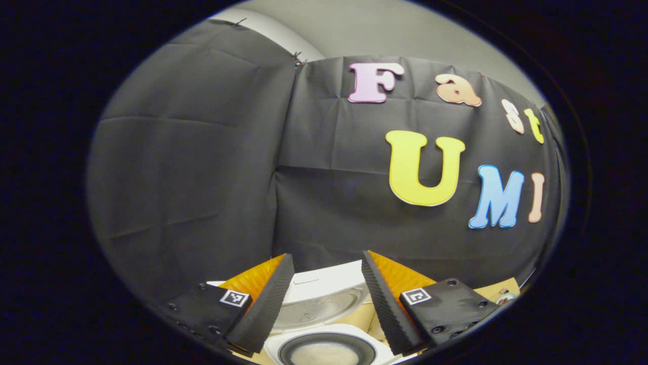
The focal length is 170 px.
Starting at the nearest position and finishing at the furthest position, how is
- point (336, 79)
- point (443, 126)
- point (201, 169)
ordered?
point (201, 169) → point (443, 126) → point (336, 79)

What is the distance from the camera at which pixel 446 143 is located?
1.742 feet

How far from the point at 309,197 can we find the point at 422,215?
50.4cm

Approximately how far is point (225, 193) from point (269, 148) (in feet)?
1.041

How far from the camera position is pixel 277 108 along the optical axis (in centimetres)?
72.2

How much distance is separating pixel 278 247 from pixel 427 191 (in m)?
0.783

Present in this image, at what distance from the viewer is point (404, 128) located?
61.1 cm

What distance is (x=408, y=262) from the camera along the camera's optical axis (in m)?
0.569

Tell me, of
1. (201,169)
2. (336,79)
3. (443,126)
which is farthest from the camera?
(336,79)

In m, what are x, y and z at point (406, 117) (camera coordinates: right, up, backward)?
(0.367, 0.345, -0.609)

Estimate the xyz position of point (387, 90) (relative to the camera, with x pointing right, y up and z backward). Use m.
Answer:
(0.313, 0.539, -0.638)

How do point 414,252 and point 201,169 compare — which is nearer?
point 201,169

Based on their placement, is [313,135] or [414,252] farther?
[313,135]

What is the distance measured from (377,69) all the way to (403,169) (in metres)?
0.661

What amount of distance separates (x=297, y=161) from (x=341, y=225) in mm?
389

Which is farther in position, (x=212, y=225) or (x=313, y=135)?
(x=313, y=135)

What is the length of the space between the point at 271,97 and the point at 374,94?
1.712 ft

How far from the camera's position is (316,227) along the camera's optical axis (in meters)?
0.708

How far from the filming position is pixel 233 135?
55.3 cm

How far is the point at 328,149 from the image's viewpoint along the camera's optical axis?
0.712 metres

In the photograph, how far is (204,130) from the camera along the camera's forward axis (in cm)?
43.8

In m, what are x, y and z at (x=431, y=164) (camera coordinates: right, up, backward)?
(0.447, 0.097, -0.569)

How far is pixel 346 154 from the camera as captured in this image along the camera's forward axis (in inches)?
26.95
